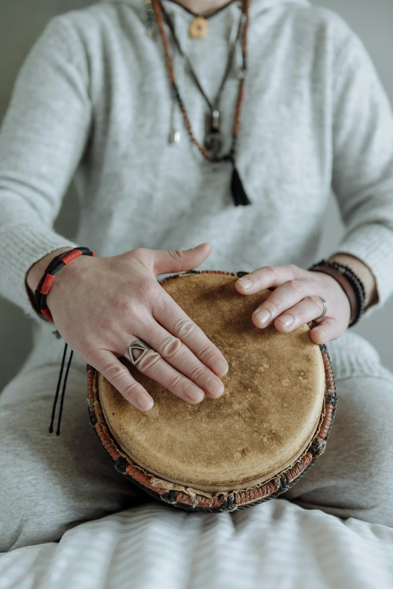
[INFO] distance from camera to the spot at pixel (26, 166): 22.3 inches
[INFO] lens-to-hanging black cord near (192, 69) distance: 23.7 inches
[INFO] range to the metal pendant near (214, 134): 23.9 inches
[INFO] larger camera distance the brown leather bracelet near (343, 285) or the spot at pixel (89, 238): The spot at pixel (89, 238)
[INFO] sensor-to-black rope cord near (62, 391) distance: 19.8 inches
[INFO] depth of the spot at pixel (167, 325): 16.5 inches
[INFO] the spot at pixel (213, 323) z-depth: 17.0 inches
